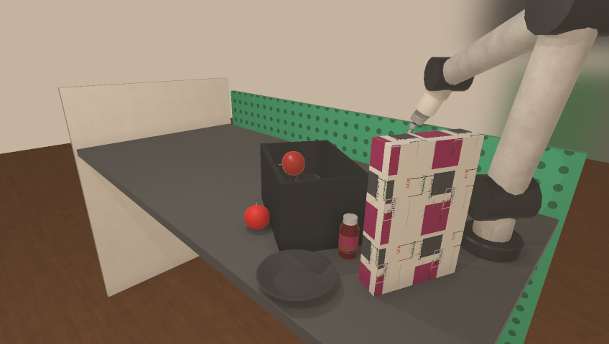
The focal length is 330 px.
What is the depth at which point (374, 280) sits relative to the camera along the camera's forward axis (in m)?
0.602

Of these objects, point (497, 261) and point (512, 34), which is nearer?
point (512, 34)

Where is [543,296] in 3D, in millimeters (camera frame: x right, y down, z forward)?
(1250, 652, 1743)

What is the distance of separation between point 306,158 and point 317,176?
0.290 feet

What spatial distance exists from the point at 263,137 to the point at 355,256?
104.6 centimetres

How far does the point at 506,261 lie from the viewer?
0.713 meters

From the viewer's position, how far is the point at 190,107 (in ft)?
5.663

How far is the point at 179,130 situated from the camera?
1.717 m

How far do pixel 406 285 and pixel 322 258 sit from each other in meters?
0.171

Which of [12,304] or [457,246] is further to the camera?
[12,304]

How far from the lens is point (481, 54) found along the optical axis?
0.770 m

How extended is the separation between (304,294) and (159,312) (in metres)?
1.277

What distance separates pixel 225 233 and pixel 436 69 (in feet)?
2.520

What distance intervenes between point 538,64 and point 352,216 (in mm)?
432

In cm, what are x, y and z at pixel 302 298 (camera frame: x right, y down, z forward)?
(-0.3, 22.1, 58.1)

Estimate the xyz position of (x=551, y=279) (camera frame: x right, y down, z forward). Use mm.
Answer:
(1385, 607, 1870)

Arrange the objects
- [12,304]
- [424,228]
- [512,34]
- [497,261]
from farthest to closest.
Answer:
1. [12,304]
2. [497,261]
3. [512,34]
4. [424,228]

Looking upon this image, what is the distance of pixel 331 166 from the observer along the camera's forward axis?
3.061ft

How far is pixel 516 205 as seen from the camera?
68.4 centimetres

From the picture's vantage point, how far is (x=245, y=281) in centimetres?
64.6

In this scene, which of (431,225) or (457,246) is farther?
(457,246)

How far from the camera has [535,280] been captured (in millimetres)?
1020

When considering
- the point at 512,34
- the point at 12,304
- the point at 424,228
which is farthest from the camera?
the point at 12,304
